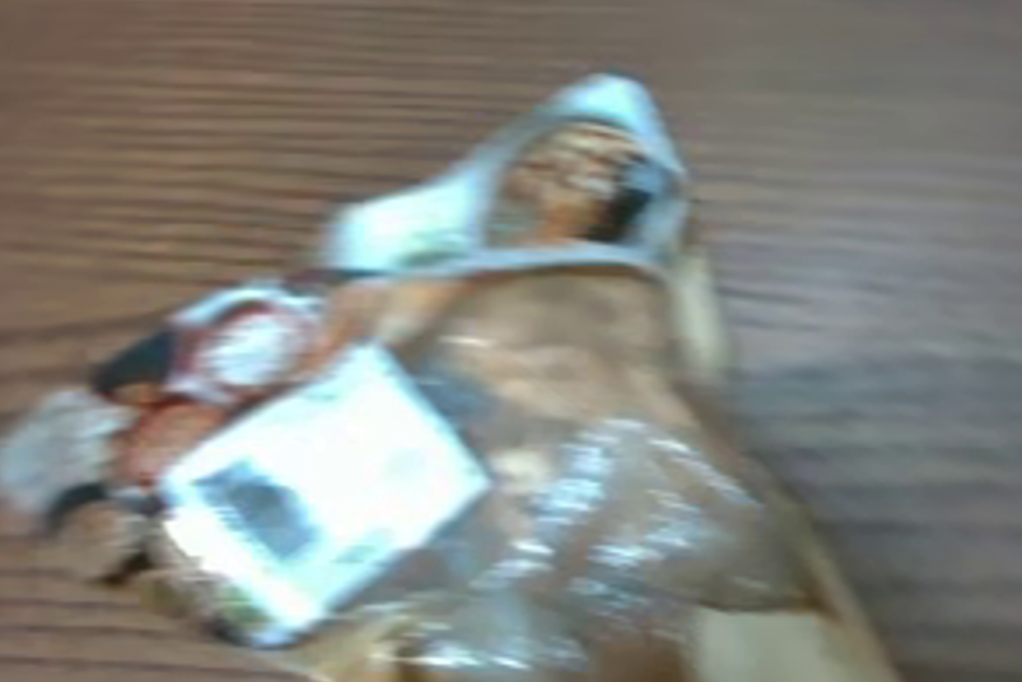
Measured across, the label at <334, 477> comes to 5.1cm.
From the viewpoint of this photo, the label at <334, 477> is 21.8cm away.
